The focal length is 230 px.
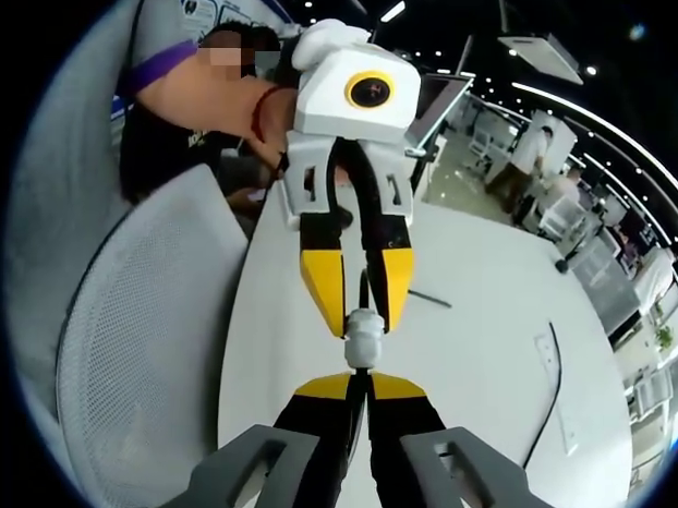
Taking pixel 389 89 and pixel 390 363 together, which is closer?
pixel 389 89

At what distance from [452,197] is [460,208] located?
0.238 metres

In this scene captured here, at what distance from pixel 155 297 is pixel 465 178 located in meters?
4.220

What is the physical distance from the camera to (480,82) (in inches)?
131.64

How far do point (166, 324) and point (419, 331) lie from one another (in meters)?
0.349

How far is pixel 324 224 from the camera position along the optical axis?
0.427 feet

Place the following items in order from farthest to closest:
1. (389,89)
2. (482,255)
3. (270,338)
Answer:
(482,255), (270,338), (389,89)

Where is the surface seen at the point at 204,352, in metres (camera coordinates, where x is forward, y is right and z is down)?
(0.247, -0.179, 0.126)

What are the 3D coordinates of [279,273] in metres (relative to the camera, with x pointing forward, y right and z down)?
(0.360, -0.095, 0.030)

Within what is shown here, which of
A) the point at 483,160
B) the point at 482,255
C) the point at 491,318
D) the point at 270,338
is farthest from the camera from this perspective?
the point at 483,160

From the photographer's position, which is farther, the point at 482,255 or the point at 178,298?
the point at 482,255

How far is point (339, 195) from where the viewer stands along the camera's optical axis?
22.05 inches

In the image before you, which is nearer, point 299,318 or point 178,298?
point 178,298

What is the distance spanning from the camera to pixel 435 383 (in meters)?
0.266

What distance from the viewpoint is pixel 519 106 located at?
301.8 centimetres

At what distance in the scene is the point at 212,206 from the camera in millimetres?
309

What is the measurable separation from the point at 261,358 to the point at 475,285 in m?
0.426

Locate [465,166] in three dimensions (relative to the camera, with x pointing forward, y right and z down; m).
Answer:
(3.959, 2.540, -1.814)

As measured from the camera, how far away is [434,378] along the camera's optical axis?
0.271 metres

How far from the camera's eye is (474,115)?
12.510 ft

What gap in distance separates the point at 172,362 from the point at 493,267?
25.69 inches

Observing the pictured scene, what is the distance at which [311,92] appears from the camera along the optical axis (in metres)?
0.105

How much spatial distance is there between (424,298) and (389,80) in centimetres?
34.6
